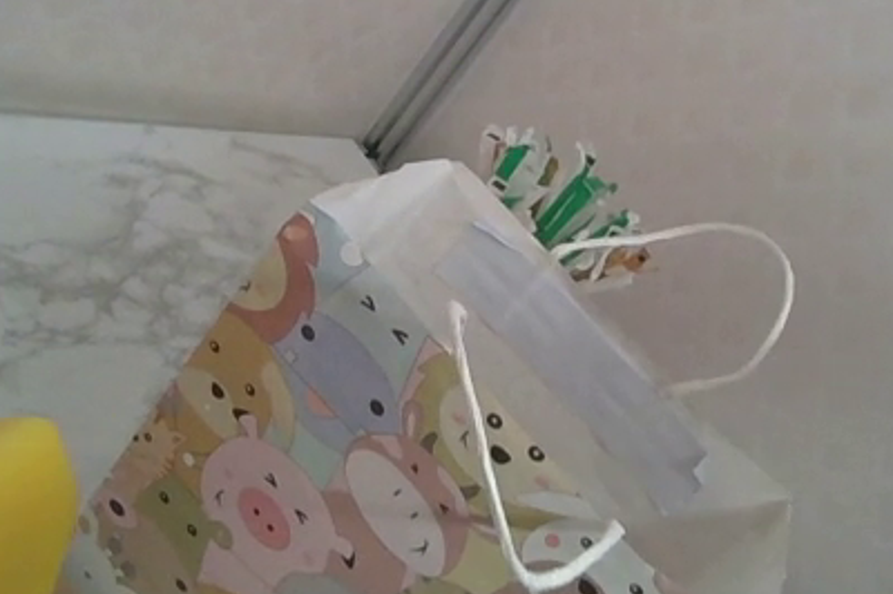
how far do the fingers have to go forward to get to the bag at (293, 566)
Around 14.8 cm to go.
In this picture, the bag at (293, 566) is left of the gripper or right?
Left, as far as I can tell.
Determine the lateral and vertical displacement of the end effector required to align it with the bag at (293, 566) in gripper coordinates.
The gripper should go 8.2 cm left and 20.9 cm down.
